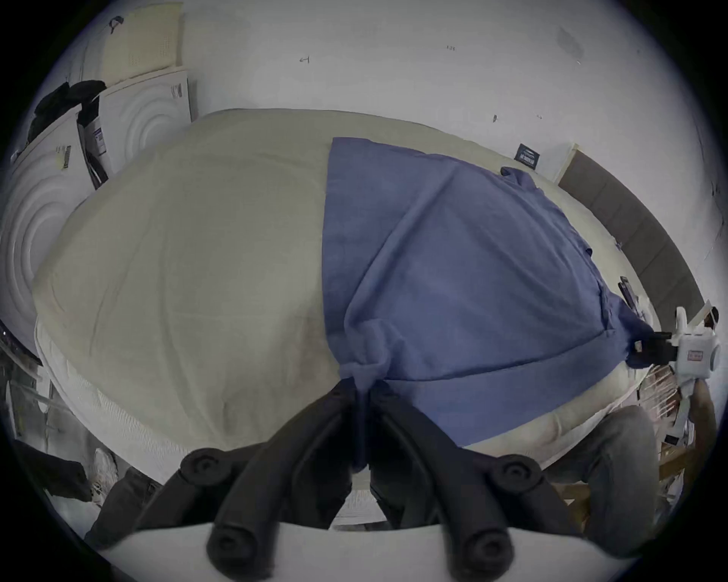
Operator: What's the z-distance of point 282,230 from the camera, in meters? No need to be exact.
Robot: Estimated at 0.20 meters.
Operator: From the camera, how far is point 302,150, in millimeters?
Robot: Roughly 316 millimeters from the viewpoint.
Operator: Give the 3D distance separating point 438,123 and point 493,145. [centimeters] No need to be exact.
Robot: 35 centimeters
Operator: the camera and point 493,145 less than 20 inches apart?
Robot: No.
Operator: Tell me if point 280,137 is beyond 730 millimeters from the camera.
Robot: No.
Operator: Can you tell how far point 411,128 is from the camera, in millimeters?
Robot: Its depth is about 664 millimeters.
